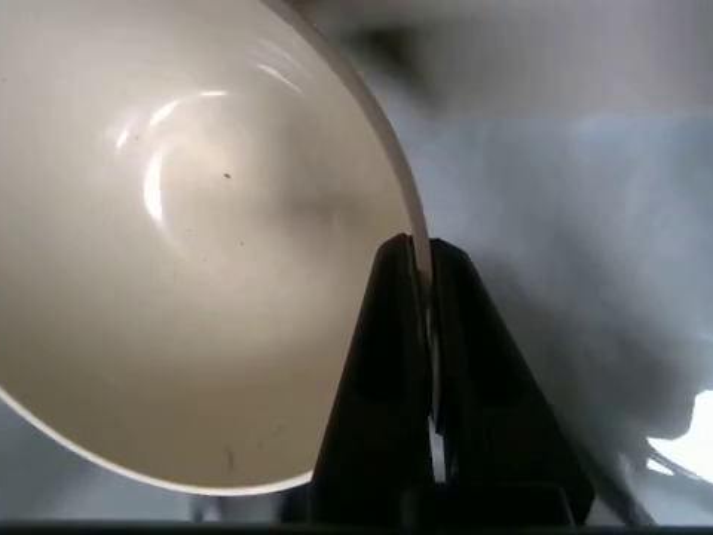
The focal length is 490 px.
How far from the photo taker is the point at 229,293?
184 mm

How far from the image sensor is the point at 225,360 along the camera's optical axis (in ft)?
0.59

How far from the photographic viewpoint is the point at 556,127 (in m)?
0.58

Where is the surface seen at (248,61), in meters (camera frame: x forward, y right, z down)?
(0.150, -0.032, -0.063)

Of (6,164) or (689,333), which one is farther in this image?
(689,333)

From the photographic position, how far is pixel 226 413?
0.552 feet

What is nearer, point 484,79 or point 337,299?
point 337,299

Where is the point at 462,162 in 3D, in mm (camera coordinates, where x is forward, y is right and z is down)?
(633, 140, -138)

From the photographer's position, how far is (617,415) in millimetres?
600

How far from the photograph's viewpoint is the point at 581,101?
449 mm

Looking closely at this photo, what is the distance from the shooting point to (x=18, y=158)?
162mm

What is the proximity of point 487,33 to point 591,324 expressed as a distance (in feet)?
1.20

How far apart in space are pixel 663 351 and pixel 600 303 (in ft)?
0.29

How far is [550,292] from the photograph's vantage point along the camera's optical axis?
2.003 feet

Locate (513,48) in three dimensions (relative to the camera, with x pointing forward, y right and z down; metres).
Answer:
(0.463, 0.152, -0.213)

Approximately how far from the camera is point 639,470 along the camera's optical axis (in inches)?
23.55

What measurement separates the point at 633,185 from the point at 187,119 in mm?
542

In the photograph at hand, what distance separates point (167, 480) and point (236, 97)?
0.12 meters

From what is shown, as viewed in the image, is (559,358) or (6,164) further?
(559,358)

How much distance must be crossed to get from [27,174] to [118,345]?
6.4 cm

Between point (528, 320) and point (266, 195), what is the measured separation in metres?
0.53
